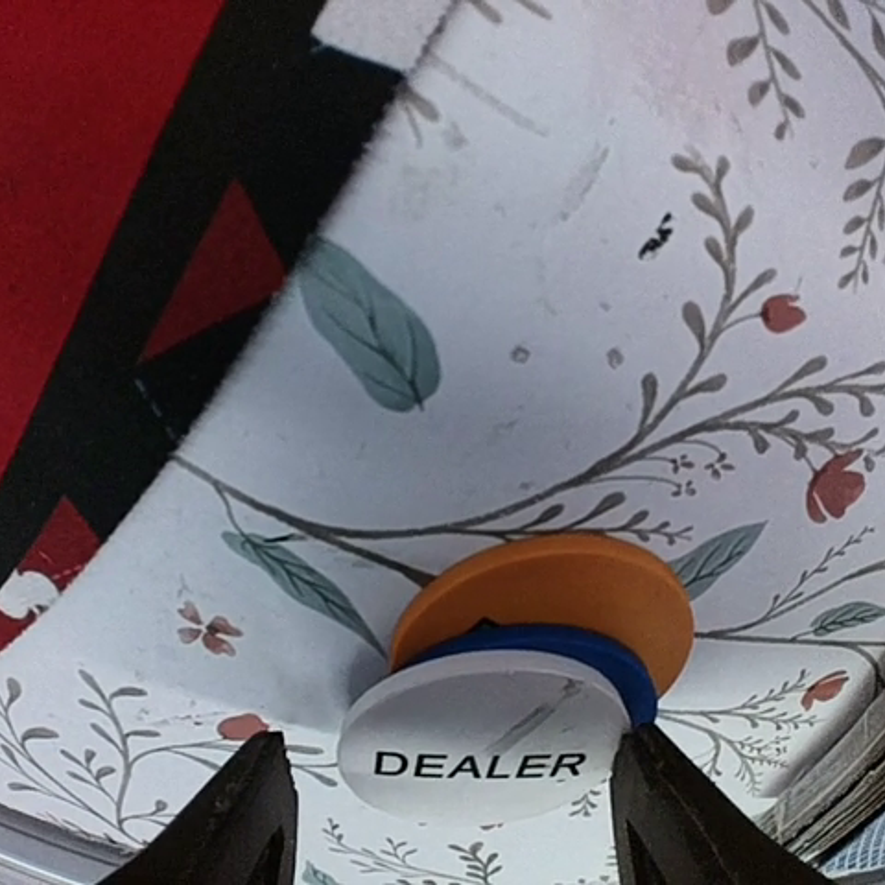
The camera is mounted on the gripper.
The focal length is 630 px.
Which side edge of the image, left or right, would the blue disc near (583, 646) reach first if pushed sideways along the shortest route out?

Right

Suppose you stand behind the camera facing the same way. Which shoulder, right or left, is the blue disc near (583, 646) farther from?

Left

